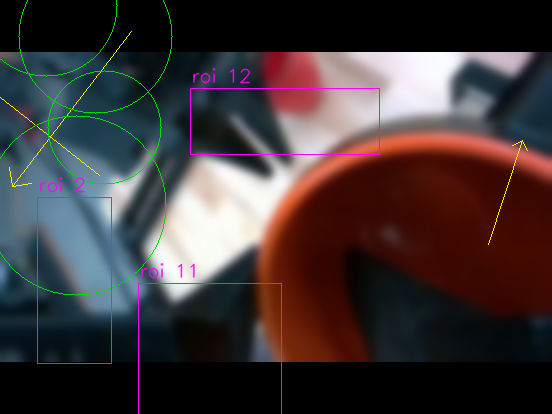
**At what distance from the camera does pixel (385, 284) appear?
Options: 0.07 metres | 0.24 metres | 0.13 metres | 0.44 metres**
0.07 metres

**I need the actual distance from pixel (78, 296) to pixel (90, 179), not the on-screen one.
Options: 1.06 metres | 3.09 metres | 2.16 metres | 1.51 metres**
1.06 metres

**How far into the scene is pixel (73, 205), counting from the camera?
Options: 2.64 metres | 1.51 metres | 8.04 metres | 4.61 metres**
2.64 metres

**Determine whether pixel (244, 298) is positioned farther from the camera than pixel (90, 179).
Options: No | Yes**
No

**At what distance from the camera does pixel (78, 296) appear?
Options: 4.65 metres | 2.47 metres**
2.47 metres

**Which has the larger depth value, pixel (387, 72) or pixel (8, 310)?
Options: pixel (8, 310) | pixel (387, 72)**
pixel (8, 310)

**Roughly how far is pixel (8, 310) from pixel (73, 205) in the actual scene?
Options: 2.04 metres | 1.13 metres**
1.13 metres

